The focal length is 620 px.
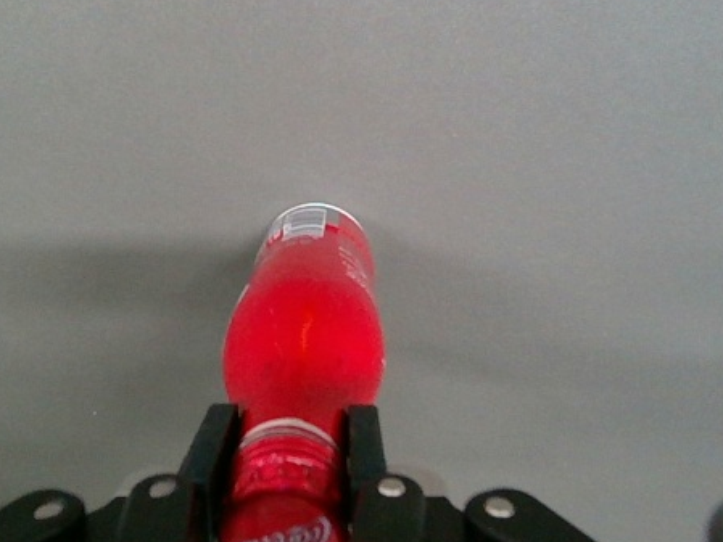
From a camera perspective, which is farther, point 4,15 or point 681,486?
point 681,486

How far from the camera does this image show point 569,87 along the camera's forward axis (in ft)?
0.925

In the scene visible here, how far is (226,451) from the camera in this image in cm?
13.8

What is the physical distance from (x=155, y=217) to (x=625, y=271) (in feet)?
0.756

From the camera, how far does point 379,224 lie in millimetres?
299

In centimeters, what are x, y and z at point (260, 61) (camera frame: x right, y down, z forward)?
(-4.6, -9.4, 27.2)

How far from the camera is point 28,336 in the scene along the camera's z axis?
310mm

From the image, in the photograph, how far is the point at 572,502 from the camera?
13.95 inches

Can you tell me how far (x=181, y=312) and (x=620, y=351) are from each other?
0.223m

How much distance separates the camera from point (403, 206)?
11.67 inches

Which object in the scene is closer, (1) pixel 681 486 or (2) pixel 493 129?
(2) pixel 493 129

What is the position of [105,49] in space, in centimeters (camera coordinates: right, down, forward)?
(-11.6, -10.0, 26.7)

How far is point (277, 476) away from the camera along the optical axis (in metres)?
0.124

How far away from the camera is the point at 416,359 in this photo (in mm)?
322

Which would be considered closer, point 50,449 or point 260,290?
point 260,290

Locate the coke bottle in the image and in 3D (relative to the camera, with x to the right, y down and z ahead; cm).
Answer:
[301, 341], at (-1.6, 1.9, 16.6)

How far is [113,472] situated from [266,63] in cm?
23.3

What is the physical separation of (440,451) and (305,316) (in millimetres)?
196
